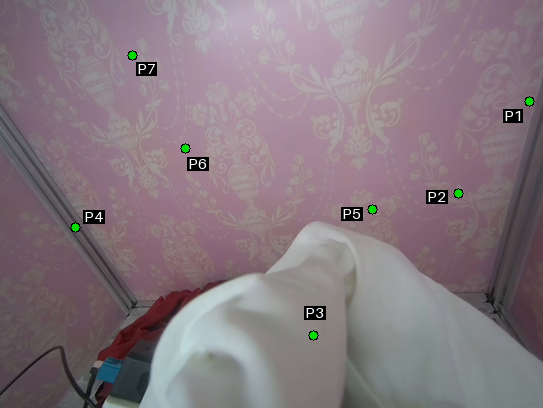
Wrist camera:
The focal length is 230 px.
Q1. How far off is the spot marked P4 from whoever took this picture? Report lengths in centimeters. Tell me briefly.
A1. Depth: 77.8 cm.

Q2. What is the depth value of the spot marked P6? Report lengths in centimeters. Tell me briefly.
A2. I'd say 58.0 cm.

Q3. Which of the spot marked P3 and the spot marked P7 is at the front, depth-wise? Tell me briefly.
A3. It looks like the spot marked P3 is nearer.

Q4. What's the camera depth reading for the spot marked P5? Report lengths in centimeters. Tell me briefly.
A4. Somewhere near 54.0 cm.

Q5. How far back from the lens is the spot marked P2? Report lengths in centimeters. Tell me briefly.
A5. I'd estimate 47.6 cm.

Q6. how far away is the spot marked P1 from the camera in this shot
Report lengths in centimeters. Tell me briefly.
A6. Its depth is about 37.0 cm.

